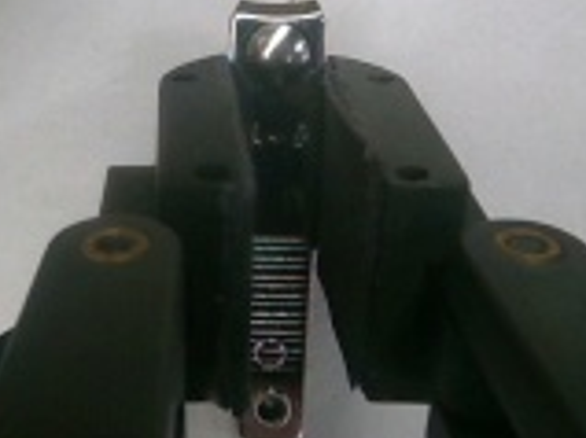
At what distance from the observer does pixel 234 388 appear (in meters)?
0.09

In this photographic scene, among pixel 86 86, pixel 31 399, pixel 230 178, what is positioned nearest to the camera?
pixel 31 399

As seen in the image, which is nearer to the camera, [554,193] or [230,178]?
[230,178]

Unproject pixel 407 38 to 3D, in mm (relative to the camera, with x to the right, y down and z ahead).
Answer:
(16, -26, 118)

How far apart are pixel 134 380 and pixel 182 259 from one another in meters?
0.02

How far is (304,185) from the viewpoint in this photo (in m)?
0.10

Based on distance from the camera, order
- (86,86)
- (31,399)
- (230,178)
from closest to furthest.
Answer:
(31,399)
(230,178)
(86,86)

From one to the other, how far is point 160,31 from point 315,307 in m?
0.04

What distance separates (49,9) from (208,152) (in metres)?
0.04

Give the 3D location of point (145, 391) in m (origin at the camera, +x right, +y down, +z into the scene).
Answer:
(-0.011, 0.013, 0.060)

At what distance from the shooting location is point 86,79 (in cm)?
10.9

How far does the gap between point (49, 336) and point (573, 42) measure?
9.1cm

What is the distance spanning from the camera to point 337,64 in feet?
0.37

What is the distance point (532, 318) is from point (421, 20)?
60 millimetres

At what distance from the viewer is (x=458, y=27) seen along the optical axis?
0.12m

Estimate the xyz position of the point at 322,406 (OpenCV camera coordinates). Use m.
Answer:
(0.004, 0.026, 0.113)

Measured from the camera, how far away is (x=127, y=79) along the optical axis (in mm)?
110

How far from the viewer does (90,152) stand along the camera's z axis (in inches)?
4.29

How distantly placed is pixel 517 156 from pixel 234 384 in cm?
5.7

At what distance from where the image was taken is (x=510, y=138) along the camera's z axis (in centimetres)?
11.9

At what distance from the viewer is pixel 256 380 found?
0.10m
